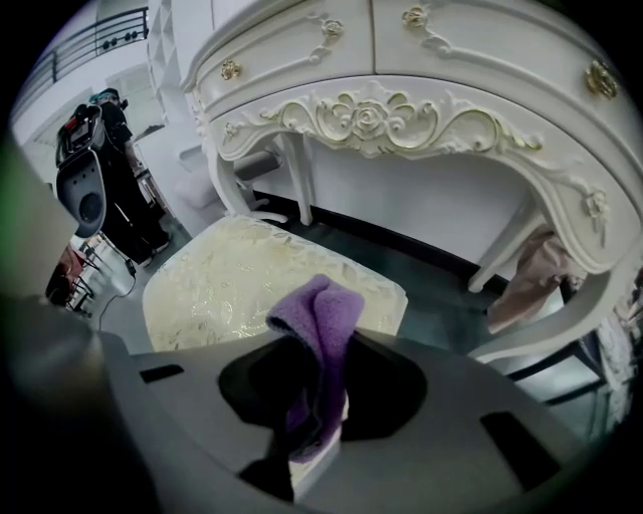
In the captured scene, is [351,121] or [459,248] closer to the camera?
[351,121]

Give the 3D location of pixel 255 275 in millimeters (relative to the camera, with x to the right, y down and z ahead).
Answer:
(-78, 25, 160)

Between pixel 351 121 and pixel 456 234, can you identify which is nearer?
pixel 351 121

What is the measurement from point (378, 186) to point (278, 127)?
49.5cm

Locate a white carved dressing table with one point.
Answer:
[423, 109]

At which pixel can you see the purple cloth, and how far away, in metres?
[319, 326], 0.089 metres

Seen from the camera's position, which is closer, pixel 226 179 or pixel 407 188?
pixel 226 179

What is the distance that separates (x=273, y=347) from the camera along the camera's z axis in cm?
6.8

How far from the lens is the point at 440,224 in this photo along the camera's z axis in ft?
1.690

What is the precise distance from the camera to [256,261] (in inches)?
6.86

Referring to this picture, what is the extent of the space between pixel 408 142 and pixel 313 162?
641mm

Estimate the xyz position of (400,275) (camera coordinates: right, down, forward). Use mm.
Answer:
(338, 101, 636)

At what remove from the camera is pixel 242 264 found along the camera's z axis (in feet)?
0.564

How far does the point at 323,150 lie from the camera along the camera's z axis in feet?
1.941

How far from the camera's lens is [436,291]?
562 mm

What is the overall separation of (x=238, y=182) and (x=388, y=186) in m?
0.576

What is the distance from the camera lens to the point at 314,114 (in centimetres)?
14.5

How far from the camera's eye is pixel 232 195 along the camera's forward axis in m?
0.431

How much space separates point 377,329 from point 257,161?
72.8 centimetres
